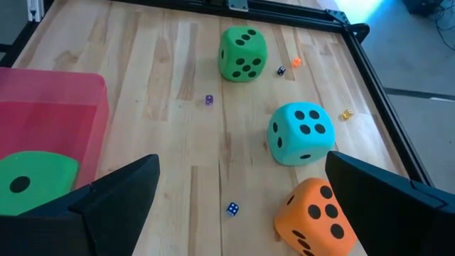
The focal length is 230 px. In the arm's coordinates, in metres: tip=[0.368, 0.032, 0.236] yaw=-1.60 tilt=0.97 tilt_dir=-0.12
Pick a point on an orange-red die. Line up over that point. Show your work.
Orange-red die: at (317, 212)
Spot straight below the gripper: (210, 243)
Error right in the picture ≈ 0.121 m
Error up in the picture ≈ 0.025 m
Picture right, in the arm's axes = (cos(yaw), sin(yaw)) = (cos(-1.60), sin(-1.60)) = (-0.029, -1.000)
Picture up, in the arm's axes = (-sin(yaw), cos(yaw)) = (1.000, -0.029)
Move = error right · picture right + error up · picture up = 0.121 · (-0.029, -1.000) + 0.025 · (1.000, -0.029) = (0.021, -0.122) m
New position = tip + move = (0.368, 0.032) + (0.021, -0.122) = (0.389, -0.090) m
Length of the move = √(0.021² + (-0.122)²) = 0.124 m
Lined up already (within 0.02 m)? 0.124 ≥ 0.02, so no
